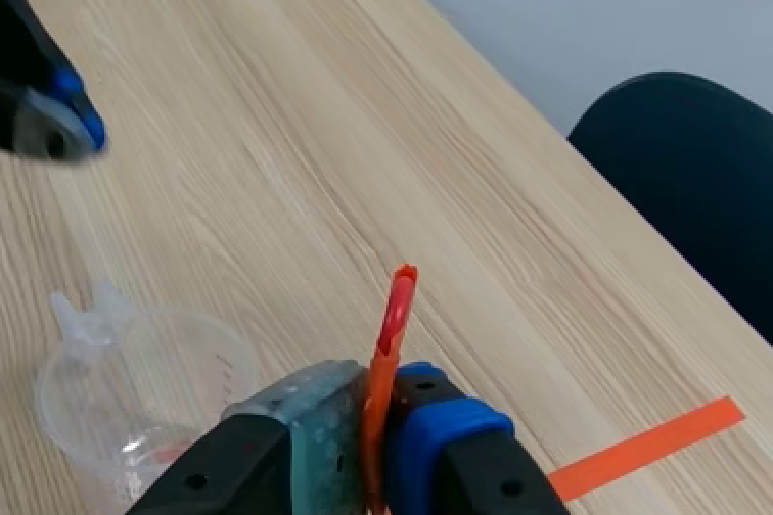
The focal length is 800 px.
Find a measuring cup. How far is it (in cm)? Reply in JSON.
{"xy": [138, 391], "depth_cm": 43.3}
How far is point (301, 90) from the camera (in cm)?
66.0
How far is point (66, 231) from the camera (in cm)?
52.2
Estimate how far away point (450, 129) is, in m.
0.655
